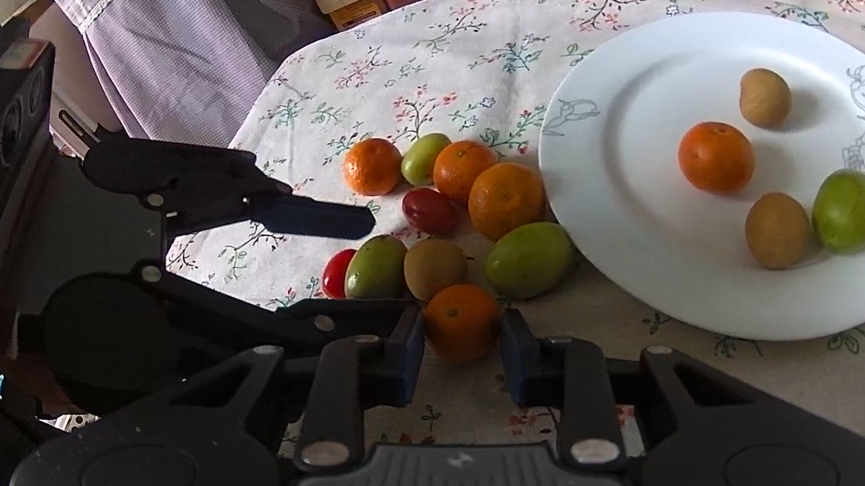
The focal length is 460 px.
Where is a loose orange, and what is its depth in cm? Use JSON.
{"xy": [461, 319], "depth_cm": 14.1}
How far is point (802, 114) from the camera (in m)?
0.176
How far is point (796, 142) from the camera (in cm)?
17.0
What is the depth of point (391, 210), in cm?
24.5
